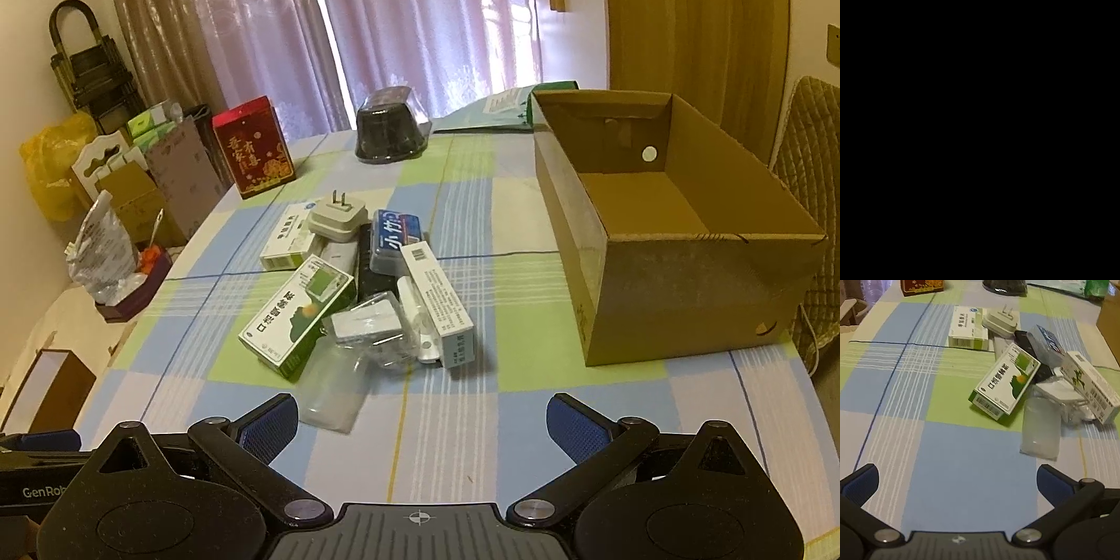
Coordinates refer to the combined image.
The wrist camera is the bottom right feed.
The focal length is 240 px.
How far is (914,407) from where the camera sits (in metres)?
0.331

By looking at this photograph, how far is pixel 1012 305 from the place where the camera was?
0.547 m

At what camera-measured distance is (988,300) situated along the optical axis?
21.81 inches

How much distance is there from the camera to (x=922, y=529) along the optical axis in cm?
23.2

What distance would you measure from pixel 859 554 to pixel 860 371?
377 mm

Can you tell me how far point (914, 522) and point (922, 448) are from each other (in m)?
0.093

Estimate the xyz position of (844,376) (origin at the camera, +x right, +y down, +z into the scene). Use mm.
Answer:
(-226, -72, 356)

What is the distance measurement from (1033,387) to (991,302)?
13.13 inches

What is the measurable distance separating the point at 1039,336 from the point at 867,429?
12.48 inches

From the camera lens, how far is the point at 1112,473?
0.292 metres

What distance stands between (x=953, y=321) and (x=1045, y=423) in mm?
264

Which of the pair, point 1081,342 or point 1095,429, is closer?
point 1095,429

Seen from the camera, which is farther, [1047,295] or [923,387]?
[1047,295]

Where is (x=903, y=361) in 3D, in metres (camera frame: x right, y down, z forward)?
(-0.128, -0.098, 0.388)

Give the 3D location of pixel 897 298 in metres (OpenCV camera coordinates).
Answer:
(-0.204, -0.305, 0.527)

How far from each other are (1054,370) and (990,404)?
6.18 inches

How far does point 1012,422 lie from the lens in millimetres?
331

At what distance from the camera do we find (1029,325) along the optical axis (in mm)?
496

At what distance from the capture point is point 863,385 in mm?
347

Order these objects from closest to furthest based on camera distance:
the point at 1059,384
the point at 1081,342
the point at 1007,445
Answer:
1. the point at 1007,445
2. the point at 1059,384
3. the point at 1081,342

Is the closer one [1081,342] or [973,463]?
[973,463]

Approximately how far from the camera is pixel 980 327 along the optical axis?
0.429 metres

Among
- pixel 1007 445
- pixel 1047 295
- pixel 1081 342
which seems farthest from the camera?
pixel 1047 295
